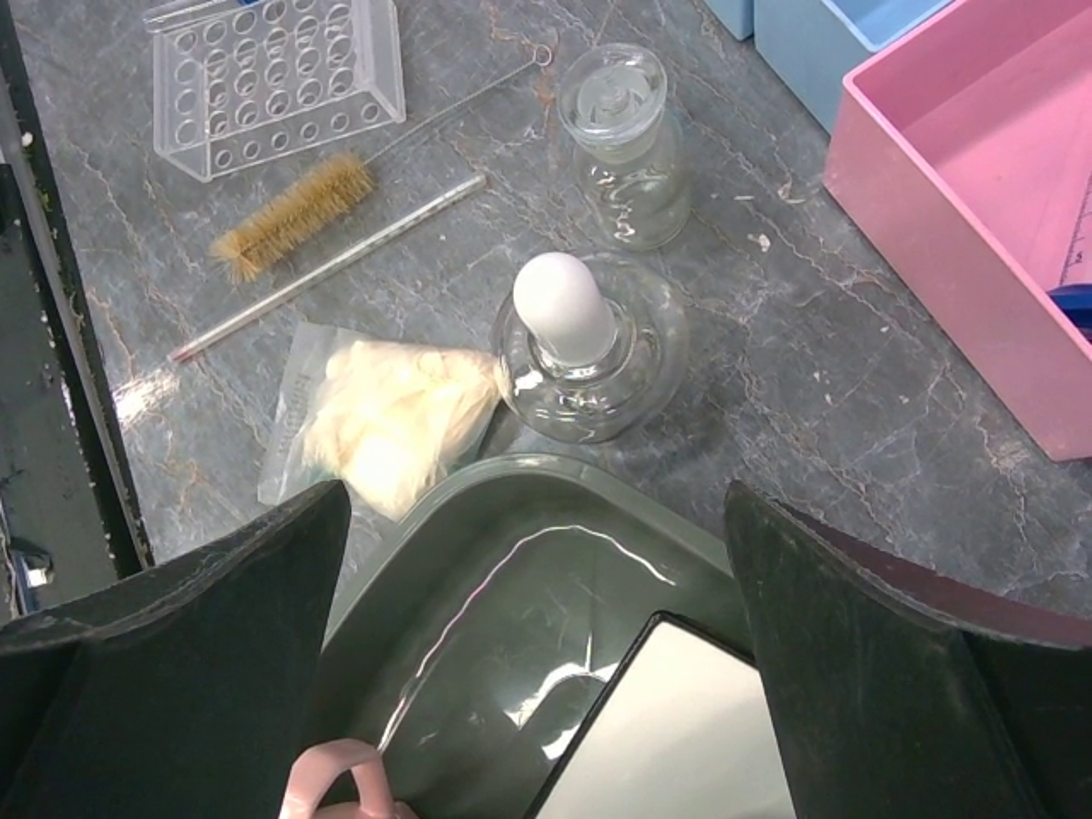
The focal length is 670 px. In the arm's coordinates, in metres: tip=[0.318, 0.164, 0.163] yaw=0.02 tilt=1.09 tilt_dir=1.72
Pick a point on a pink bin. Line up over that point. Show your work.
Pink bin: pixel (961, 157)
Going straight down, the gripper lands at: (617, 525)
Error right in the image: about 0.148 m
Error up in the image: about 0.148 m
Image right, in the arm's axes = (cos(yaw), sin(yaw)) = (cos(0.02), sin(0.02)) = (1.000, 0.020)
Image up, in the arm's axes = (-sin(yaw), cos(yaw)) = (-0.020, 1.000)
Move = error right * image right + error up * image up = 0.148 * (1.000, 0.020) + 0.148 * (-0.020, 1.000) = (0.145, 0.151) m
Goal = tip + move = (0.318, 0.164) + (0.145, 0.151) = (0.463, 0.315) m
Length of the move = sqrt(0.145^2 + 0.151^2) = 0.209 m
Lined up before moving (within 0.02 m)? 0.209 >= 0.02, so no
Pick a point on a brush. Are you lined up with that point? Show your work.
Brush: pixel (338, 180)
Going straight down, the gripper lands at: (617, 525)
Error right in the image: about -0.138 m
Error up in the image: about 0.179 m
Image right, in the arm's axes = (cos(yaw), sin(yaw)) = (cos(0.02), sin(0.02)) = (1.000, 0.020)
Image up, in the arm's axes = (-sin(yaw), cos(yaw)) = (-0.020, 1.000)
Move = error right * image right + error up * image up = -0.138 * (1.000, 0.020) + 0.179 * (-0.020, 1.000) = (-0.142, 0.176) m
Goal = tip + move = (0.318, 0.164) + (-0.142, 0.176) = (0.176, 0.340) m
Length of the move = sqrt((-0.142)^2 + 0.176^2) = 0.226 m
Lined up (within 0.02 m)? 0.226 >= 0.02, so no
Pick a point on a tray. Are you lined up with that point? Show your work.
Tray: pixel (468, 657)
Going straight down, the gripper lands at: (617, 525)
Error right in the image: about -0.071 m
Error up in the image: about -0.057 m
Image right, in the arm's axes = (cos(yaw), sin(yaw)) = (cos(0.02), sin(0.02)) = (1.000, 0.020)
Image up, in the arm's axes = (-sin(yaw), cos(yaw)) = (-0.020, 1.000)
Move = error right * image right + error up * image up = -0.071 * (1.000, 0.020) + (-0.057) * (-0.020, 1.000) = (-0.070, -0.058) m
Goal = tip + move = (0.318, 0.164) + (-0.070, -0.058) = (0.248, 0.106) m
Length of the move = sqrt((-0.070)^2 + (-0.058)^2) = 0.091 m
Lined up (within 0.02 m)? 0.091 >= 0.02, so no
